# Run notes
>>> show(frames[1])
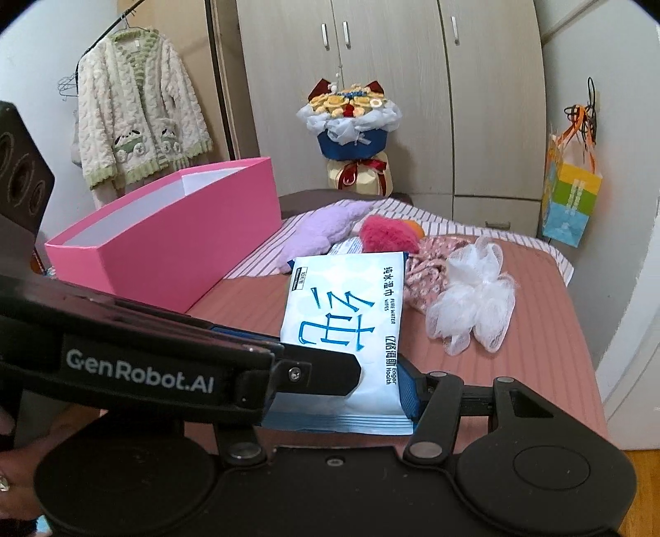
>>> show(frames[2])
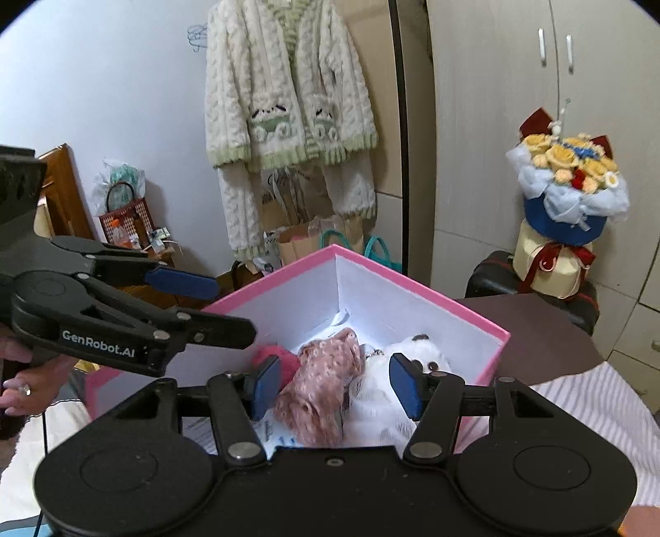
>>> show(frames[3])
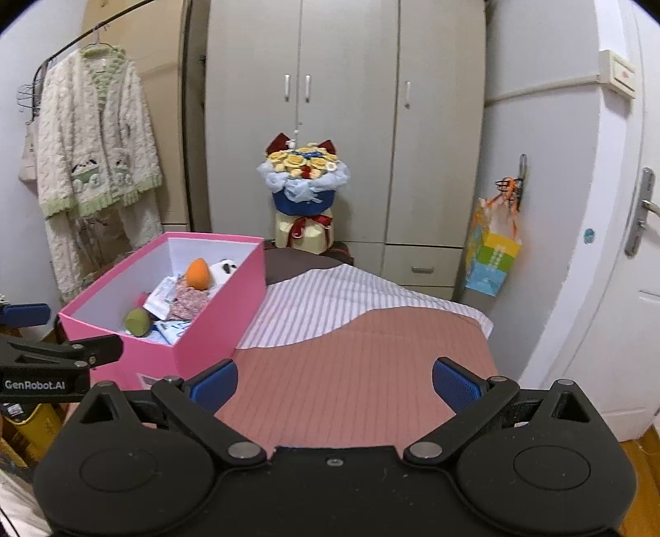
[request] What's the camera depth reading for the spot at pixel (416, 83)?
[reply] 877 mm
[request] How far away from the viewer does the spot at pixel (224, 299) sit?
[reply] 359 mm
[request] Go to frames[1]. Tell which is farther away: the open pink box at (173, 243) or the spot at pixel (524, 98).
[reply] the spot at pixel (524, 98)
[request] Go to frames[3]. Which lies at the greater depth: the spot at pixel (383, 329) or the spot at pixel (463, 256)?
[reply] the spot at pixel (463, 256)
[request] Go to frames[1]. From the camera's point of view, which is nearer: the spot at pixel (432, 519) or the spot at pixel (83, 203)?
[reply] the spot at pixel (432, 519)
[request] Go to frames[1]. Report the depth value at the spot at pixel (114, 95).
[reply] 696 mm
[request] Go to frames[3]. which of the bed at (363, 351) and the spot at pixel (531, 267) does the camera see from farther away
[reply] the spot at pixel (531, 267)
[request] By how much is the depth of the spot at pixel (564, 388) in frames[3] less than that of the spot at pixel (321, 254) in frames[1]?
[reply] 247 mm
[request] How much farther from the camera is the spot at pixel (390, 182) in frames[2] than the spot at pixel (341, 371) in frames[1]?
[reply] 964 mm
